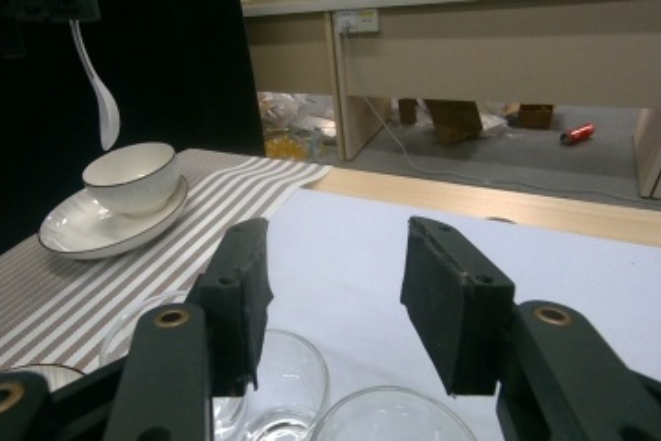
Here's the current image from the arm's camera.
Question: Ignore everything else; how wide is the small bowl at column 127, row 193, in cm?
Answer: ~10.4 cm

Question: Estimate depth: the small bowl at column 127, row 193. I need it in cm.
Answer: ~45.9 cm

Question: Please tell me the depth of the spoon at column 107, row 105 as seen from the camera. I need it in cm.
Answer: ~38.2 cm

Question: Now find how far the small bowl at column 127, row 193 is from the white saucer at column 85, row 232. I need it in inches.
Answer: ~3.8 in

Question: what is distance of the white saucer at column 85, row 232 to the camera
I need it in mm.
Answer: ~502 mm

